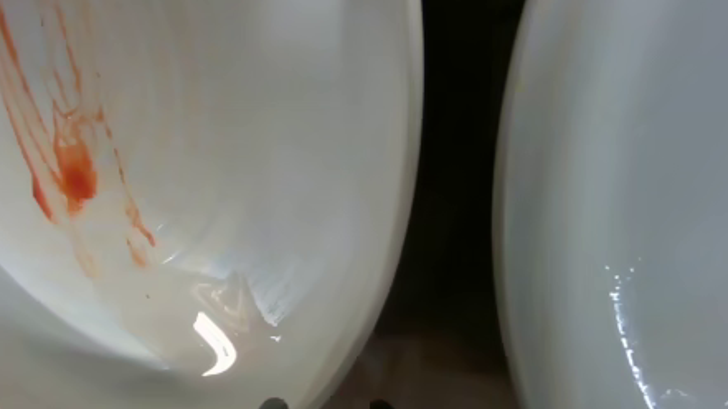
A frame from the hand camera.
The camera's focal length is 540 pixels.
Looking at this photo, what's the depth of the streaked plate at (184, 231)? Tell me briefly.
118 mm or so.
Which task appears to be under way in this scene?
Handling or washing dirty dishes
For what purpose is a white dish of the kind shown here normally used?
It is normally used for holding or serving food.
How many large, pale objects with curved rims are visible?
Two
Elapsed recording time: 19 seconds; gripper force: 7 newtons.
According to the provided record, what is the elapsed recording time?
The elapsed recording time is 19 seconds.
